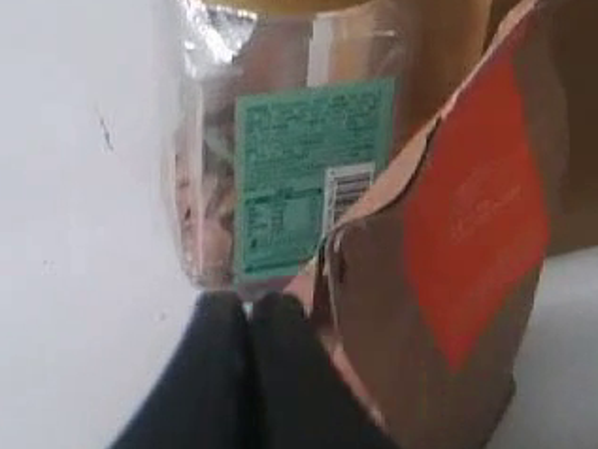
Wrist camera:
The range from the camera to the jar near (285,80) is 13.3 in.
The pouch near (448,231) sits 10.1 in from the camera.
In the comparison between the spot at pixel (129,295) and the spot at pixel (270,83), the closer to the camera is the spot at pixel (270,83).
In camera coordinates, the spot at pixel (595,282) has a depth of 17.1 in.
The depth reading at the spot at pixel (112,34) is 23.2 in.
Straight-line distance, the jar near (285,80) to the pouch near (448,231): 4.2 in.
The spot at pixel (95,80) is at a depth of 21.5 in.
